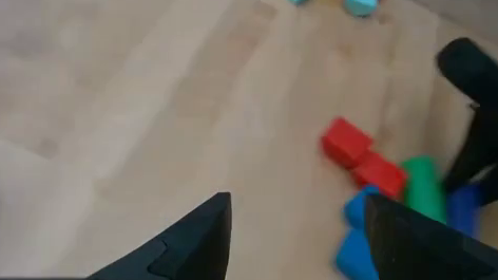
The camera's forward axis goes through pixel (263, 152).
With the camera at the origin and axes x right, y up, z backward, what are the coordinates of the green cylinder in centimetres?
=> 12.9, -3.6, -27.5
